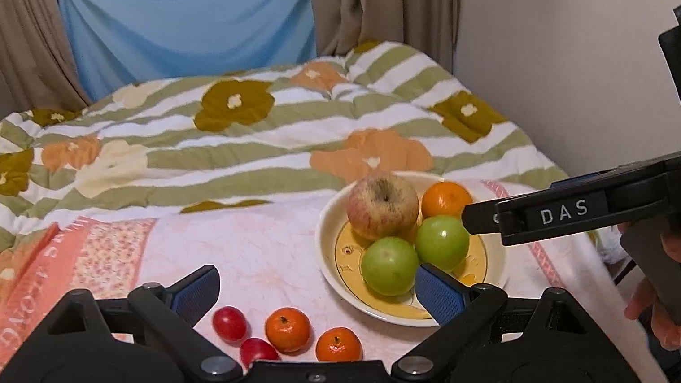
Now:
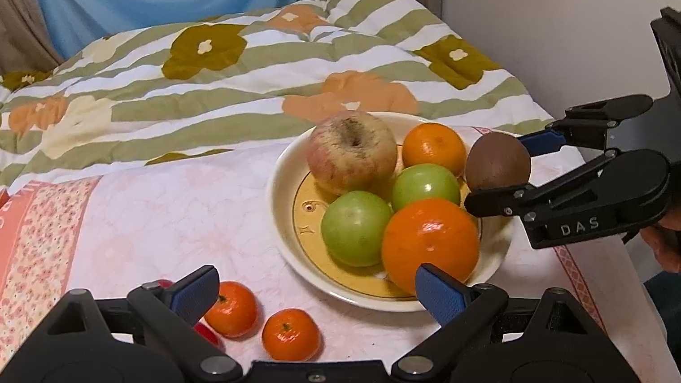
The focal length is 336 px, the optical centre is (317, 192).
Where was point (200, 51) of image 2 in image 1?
[230, 105]
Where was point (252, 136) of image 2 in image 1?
[283, 188]
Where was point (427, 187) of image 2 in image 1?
[443, 233]
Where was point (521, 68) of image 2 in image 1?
[527, 118]
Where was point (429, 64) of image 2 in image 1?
[442, 120]
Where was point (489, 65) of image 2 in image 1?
[497, 118]
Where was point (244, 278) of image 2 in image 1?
[297, 306]
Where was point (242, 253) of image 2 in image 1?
[293, 287]
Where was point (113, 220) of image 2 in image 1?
[173, 257]
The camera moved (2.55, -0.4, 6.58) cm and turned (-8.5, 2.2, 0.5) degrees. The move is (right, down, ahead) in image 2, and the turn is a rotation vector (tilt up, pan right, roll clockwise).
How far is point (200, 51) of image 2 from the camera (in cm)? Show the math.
In image 1: (230, 105)
Lens distortion: too large to triangulate
Depth by eye ≈ 82.6 cm
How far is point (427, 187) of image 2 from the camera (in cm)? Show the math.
In image 1: (443, 233)
Lens distortion: too large to triangulate
Depth by eye ≈ 22.9 cm
